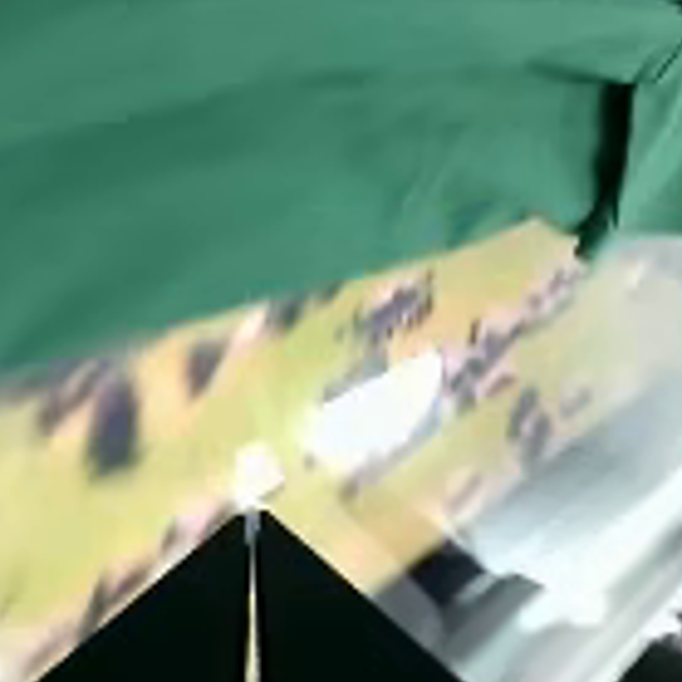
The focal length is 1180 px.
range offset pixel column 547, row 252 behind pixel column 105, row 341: 210 mm.
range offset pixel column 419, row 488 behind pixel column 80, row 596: 157 mm.
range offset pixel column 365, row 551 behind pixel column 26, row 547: 162 mm.
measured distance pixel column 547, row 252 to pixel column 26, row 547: 295 mm.
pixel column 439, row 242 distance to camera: 461 mm.
